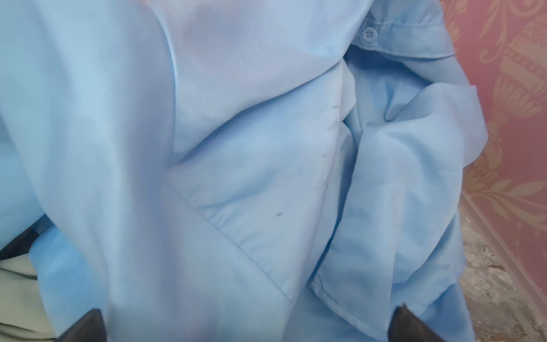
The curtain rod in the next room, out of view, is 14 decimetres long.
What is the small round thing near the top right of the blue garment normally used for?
It is a button, normally used to fasten parts of a garment together.
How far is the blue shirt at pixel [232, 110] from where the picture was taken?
5.3 in
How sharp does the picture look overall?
Somewhat soft and hazy
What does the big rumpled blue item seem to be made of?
It seems to be made of a smooth, thin woven fabric.
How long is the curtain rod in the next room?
The curtain rod is 14 decimetres long.
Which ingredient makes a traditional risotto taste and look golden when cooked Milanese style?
Saffron
